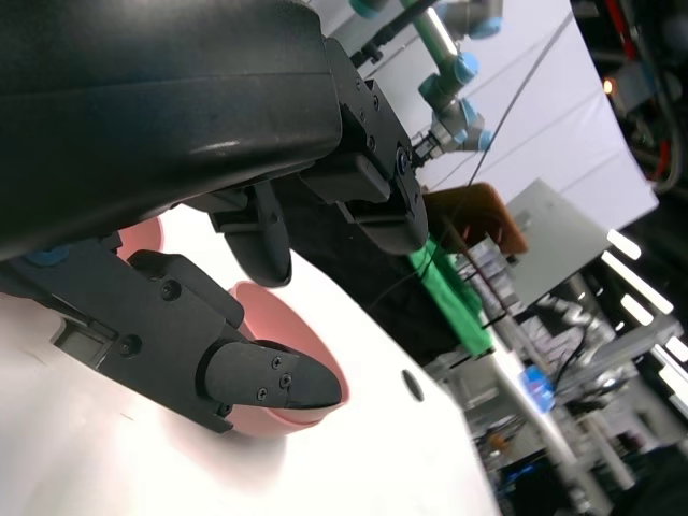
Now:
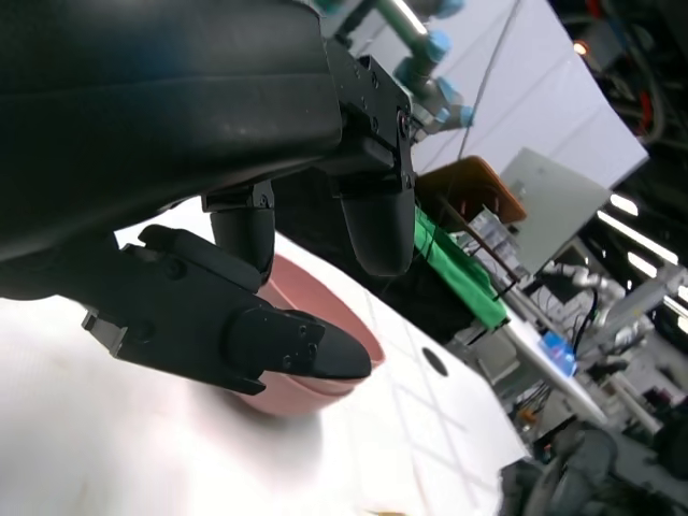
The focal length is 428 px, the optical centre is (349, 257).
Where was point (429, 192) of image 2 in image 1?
[435, 212]
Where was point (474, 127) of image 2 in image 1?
[491, 152]
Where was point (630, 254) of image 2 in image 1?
[626, 297]
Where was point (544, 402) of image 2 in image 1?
[517, 431]
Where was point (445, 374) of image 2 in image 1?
[420, 399]
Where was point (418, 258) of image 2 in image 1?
[413, 276]
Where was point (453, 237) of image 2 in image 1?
[451, 257]
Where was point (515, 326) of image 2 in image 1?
[499, 356]
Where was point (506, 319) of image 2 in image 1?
[491, 349]
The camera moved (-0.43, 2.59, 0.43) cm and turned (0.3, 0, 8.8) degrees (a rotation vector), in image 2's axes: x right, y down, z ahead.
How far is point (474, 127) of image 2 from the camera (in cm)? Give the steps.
Match in image 1: (491, 152)
Lens distortion: small
With the camera's turn undone = (491, 152) rotated by (-0.3, 0, -8.8) degrees = (473, 134)
Disparity in y = 134 - 127 = 7 px, too small to triangulate
Estimated depth ≈ 226.4 cm
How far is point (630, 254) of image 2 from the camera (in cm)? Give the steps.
Match in image 1: (626, 297)
Lens distortion: small
With the camera's turn undone = (626, 297) rotated by (-0.3, 0, -8.8) degrees = (629, 256)
Disparity in y = 256 - 254 = 2 px, too small to triangulate
Estimated depth ≈ 421.9 cm
